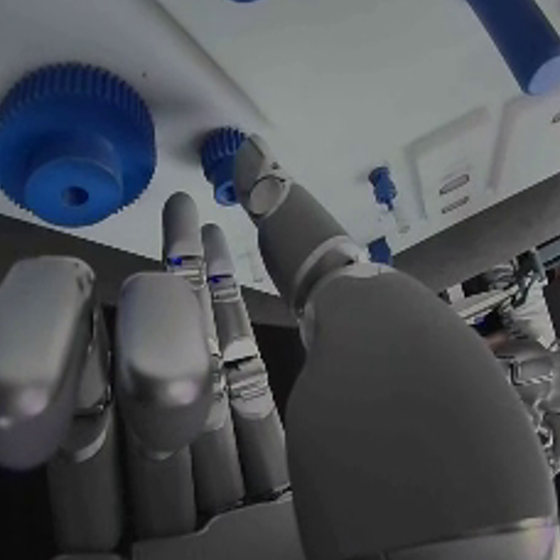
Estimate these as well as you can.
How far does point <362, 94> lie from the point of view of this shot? Approx. 12.9 cm.
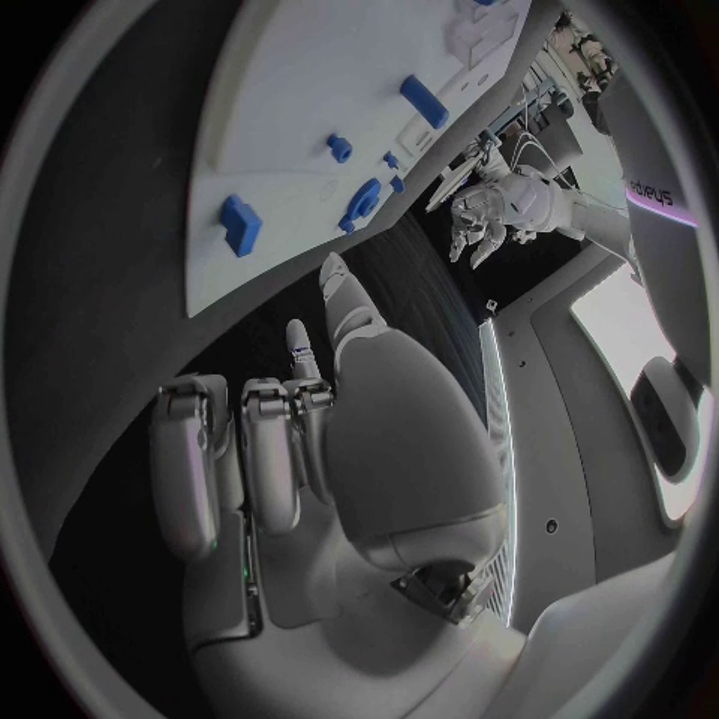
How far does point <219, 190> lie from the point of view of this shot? Approx. 8.2 cm.
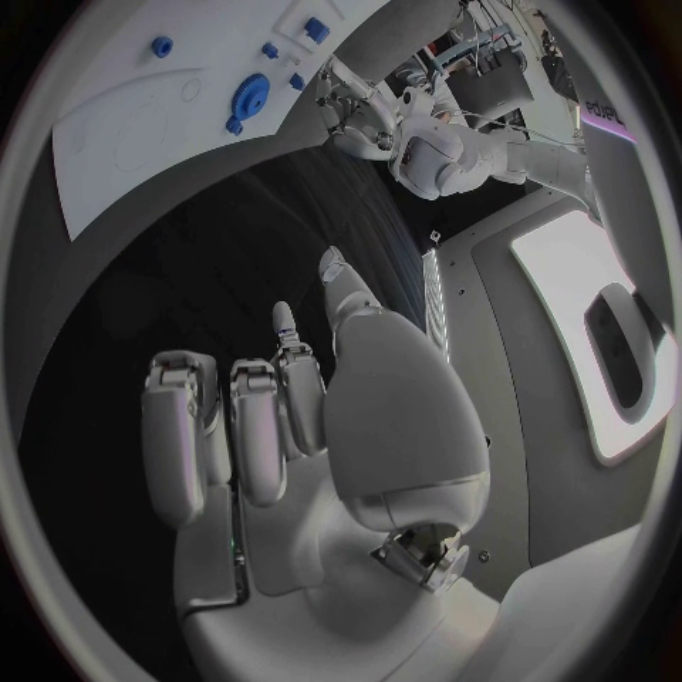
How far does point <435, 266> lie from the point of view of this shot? Approx. 252.6 cm.
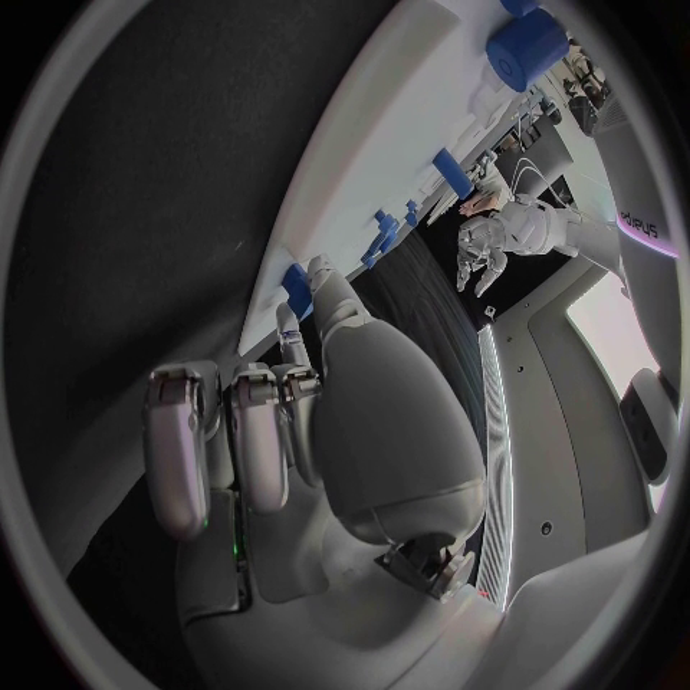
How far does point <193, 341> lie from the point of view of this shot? Approx. 9.5 cm.
